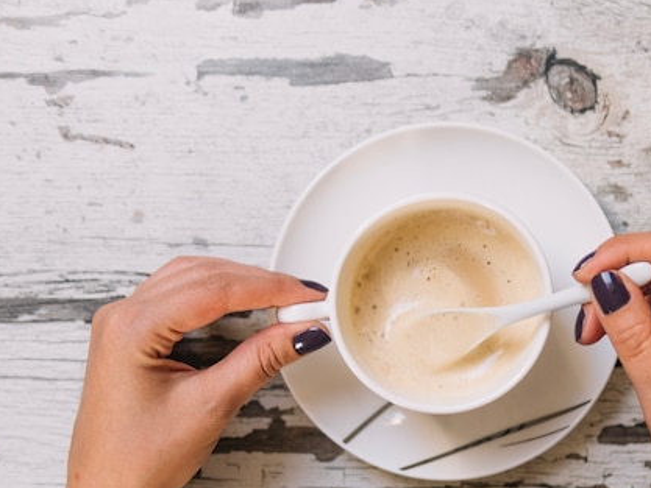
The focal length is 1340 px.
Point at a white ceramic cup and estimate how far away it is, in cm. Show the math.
Location: (433, 281)
Edge pixels: (336, 343), (542, 253)
Apparent size = sqrt((542 - 336)^2 + (343 - 253)^2) = 225 px
True size: about 9.2 cm
Distance from the camera = focal length * true size / apparent size = 1340 * 9.2 / 225 = 54.8 cm
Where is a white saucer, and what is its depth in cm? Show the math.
Location: (554, 236)
Edge pixels: (436, 123), (461, 479)
Apparent size = sqrt((461 - 436)^2 + (479 - 123)^2) = 357 px
True size: about 14.5 cm
Distance from the camera = focal length * true size / apparent size = 1340 * 14.5 / 357 = 54.4 cm
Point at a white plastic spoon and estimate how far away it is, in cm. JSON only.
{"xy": [506, 315], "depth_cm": 51.0}
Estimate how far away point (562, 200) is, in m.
0.542
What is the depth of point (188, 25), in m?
0.582
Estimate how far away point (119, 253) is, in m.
0.583
